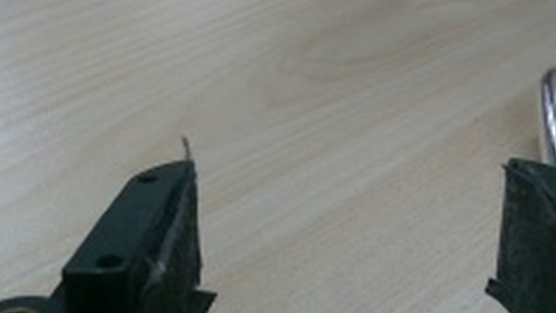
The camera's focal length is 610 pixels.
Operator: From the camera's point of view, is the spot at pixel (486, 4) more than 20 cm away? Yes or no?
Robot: Yes.
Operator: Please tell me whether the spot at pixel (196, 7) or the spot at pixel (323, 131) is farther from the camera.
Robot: The spot at pixel (196, 7).
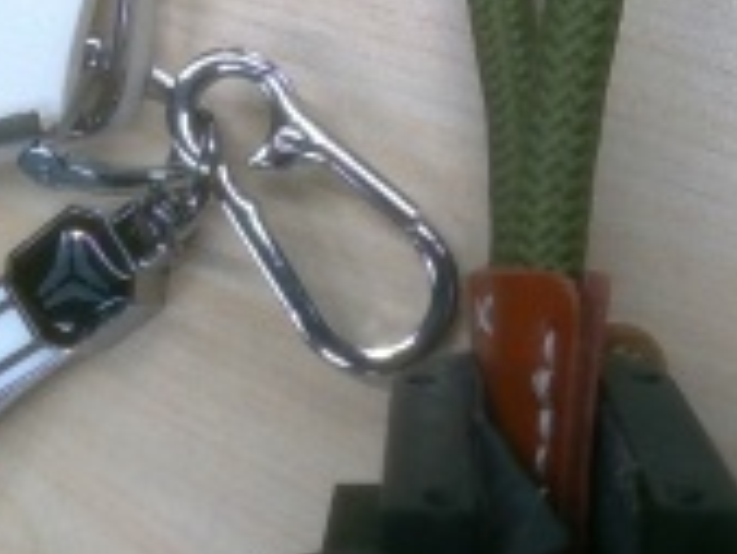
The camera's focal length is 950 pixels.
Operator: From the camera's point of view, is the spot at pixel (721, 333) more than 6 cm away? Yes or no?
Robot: Yes.
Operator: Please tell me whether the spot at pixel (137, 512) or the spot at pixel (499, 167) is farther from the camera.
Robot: The spot at pixel (137, 512).
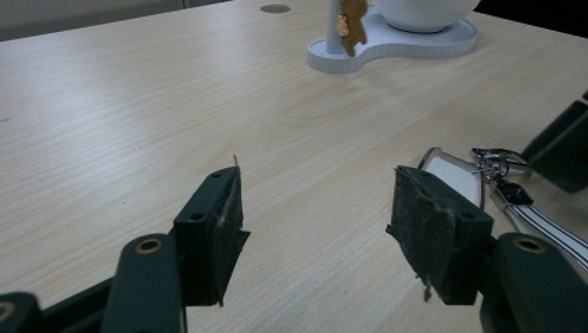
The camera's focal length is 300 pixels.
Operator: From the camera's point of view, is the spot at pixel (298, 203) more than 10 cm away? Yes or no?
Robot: Yes.
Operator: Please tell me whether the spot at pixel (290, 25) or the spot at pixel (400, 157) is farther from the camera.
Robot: The spot at pixel (290, 25).
